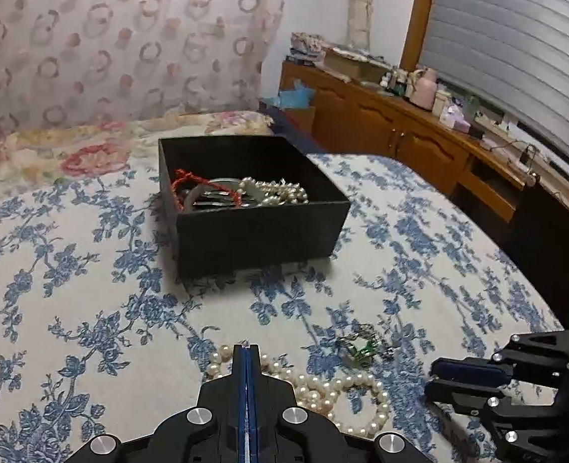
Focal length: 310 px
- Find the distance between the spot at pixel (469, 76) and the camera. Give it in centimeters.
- 143.4 centimeters
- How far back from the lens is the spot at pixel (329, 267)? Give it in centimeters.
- 25.3 centimeters
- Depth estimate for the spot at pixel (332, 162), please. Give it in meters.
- 0.433 meters
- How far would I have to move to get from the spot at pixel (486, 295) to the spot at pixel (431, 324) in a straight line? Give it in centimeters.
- 10.8 centimeters
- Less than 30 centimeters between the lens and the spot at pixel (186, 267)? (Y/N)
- Y
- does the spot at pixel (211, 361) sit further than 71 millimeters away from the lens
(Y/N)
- Y
